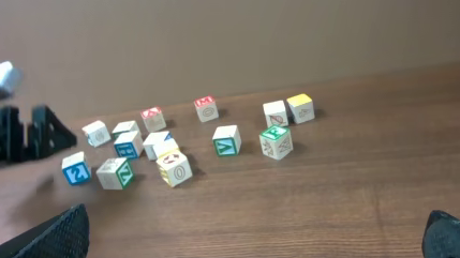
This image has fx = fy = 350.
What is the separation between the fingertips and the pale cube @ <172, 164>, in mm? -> 347 millimetres
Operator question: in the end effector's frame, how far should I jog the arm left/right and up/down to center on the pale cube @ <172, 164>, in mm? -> left 104 millimetres and down 176 millimetres
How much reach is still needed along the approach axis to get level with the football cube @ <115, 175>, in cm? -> 28.3 centimetres
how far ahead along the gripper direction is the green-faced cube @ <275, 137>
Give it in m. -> 0.302 metres
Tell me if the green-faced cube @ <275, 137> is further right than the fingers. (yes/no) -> yes
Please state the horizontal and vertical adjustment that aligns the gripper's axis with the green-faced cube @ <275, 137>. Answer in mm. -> right 21 millimetres and down 151 millimetres
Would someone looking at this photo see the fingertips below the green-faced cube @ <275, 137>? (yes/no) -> yes
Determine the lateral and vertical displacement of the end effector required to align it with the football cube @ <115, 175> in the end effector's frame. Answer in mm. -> left 179 millimetres and down 195 millimetres
